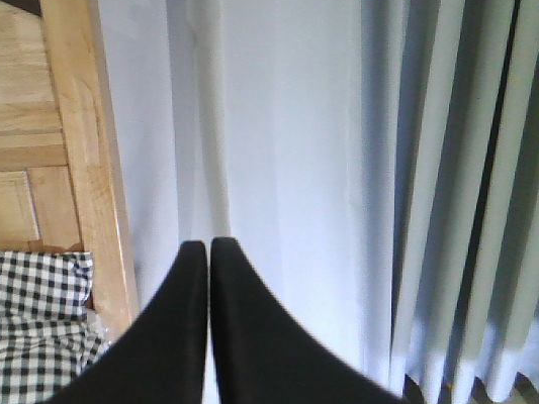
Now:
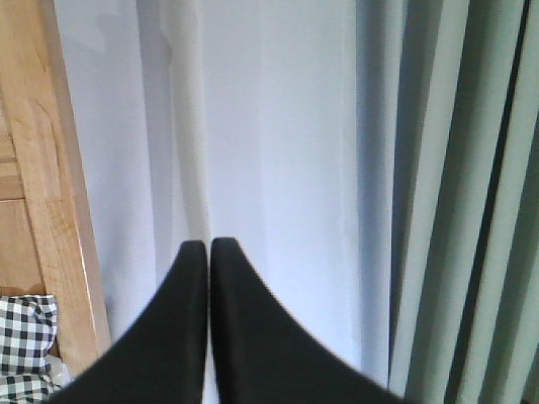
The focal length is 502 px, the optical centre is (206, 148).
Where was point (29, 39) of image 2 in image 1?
[77, 25]
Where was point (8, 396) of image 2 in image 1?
[51, 336]
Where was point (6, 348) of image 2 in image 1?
[49, 297]
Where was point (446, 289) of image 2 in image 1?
[444, 262]
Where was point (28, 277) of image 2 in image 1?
[69, 236]
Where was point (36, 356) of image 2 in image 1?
[75, 305]
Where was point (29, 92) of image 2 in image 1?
[75, 71]
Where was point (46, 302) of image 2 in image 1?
[83, 258]
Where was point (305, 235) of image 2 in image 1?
[314, 206]
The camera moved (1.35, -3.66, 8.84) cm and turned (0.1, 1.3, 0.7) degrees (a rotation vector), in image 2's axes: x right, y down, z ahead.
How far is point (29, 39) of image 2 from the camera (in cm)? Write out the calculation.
Same point in image 1: (77, 25)
Lens distortion: small
Corrected for the turn = (77, 25) rotated by (-0.1, -1.3, -0.7) degrees = (63, 27)
Disparity in x = 63 - 29 = 34 px
Pixels from centre = 63 - 206 = -143 px
Depth = (focal length × move right - pixels from centre × move ahead) / disparity = (502 × 1.35 - (-143) × 8.84) / 34 = (677.7 - (-1264.12)) / 34 = 1941.82 / 34 = 57.1 cm
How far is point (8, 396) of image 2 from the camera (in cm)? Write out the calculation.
Same point in image 1: (51, 336)
Lens distortion: small
Corrected for the turn = (51, 336) rotated by (-0.1, -1.3, -0.7) degrees = (41, 340)
Disparity in y = 340 - 396 = -56 px
Pixels from centre = 340 - 148 = 192 px
Depth = (focal length × move down - pixels from centre × move ahead) / disparity = (502 × (-3.66) - 192 × 8.84) / (-56) = (-1837.32 - 1697.28) / (-56) = -3534.6 / (-56) = 63.1 cm
